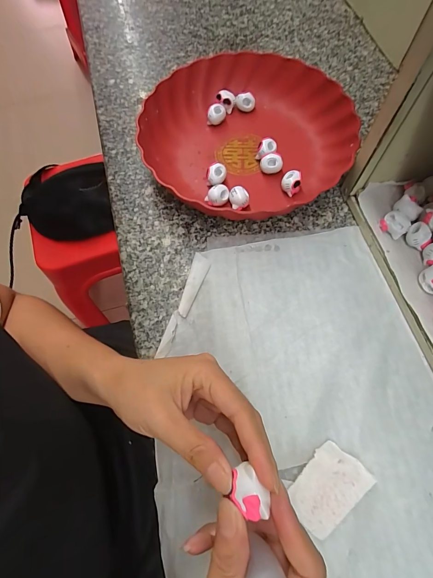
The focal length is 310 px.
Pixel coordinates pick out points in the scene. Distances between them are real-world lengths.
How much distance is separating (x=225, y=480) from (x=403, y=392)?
0.192 meters

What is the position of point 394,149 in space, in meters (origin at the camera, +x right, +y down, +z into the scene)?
(0.168, -0.131, 0.287)

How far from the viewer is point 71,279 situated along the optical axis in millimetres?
669

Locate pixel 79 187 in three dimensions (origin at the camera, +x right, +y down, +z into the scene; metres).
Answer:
(-0.277, -0.205, 0.617)

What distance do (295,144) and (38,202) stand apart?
509 millimetres

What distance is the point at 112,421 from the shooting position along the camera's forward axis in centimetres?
34.1

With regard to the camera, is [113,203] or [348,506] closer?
[348,506]

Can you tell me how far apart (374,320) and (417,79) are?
19.7 cm

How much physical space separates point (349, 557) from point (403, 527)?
47 millimetres

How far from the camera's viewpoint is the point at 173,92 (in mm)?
388

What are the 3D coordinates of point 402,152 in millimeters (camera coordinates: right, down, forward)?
(179, -130, 293)

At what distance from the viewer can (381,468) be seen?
0.807 feet

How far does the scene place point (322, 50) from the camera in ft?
1.536

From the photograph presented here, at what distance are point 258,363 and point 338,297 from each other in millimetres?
106

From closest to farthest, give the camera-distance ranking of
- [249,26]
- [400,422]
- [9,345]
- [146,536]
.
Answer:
[9,345] < [400,422] < [146,536] < [249,26]

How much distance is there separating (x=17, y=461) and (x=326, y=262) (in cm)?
30.6

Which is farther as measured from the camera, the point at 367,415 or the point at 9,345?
the point at 367,415

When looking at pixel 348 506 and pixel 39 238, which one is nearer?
pixel 348 506

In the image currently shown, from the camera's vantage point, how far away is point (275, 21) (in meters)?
0.501

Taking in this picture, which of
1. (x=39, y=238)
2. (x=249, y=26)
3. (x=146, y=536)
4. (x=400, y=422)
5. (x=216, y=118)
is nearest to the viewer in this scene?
(x=400, y=422)

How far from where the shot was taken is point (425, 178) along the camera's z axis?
0.325 meters

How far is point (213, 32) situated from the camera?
19.62 inches

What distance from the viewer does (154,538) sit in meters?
0.315
